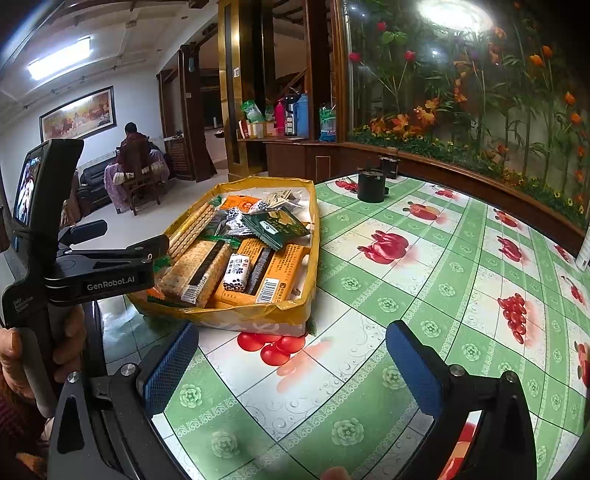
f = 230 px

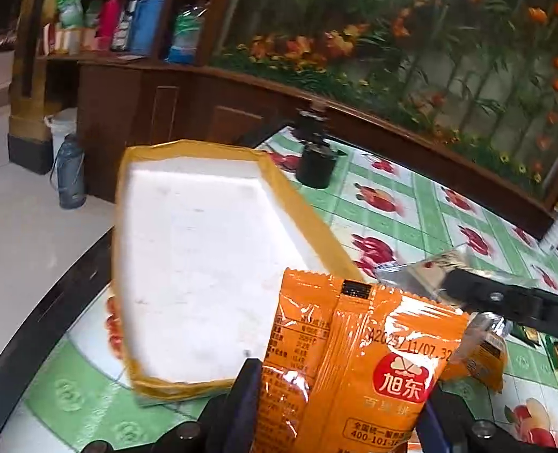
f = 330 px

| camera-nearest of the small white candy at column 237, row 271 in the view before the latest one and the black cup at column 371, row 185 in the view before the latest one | The small white candy |
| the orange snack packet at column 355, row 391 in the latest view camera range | 8.7 centimetres |
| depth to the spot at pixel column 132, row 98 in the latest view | 128.8 centimetres |
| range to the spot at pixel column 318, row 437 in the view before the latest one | 11.4 centimetres |
